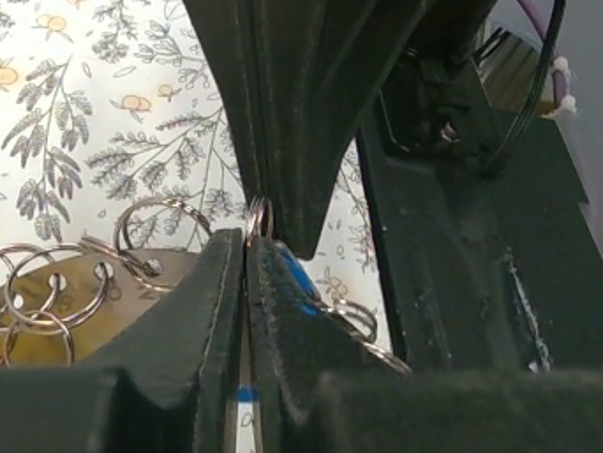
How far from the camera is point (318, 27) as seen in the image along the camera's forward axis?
0.137m

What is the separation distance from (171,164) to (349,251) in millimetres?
89

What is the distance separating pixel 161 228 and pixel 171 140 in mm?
51

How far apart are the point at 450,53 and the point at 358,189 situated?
0.389 ft

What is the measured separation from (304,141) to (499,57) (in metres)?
0.334

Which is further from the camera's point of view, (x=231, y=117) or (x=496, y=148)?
(x=496, y=148)

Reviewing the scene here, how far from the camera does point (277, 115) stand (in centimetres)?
14.7

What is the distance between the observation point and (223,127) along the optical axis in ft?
1.099

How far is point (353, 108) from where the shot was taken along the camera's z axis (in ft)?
0.574

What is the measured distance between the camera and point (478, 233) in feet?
1.136

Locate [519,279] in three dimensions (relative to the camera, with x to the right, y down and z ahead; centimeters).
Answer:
(10.1, 2.4, 33.4)

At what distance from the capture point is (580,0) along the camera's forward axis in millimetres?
530

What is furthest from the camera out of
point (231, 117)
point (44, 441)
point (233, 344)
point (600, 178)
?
point (600, 178)

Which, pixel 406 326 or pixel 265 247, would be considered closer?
pixel 265 247

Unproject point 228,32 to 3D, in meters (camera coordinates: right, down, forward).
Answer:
(-0.015, -0.040, 0.140)

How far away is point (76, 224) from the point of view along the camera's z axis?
0.911 feet

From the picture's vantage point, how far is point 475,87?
0.409 metres
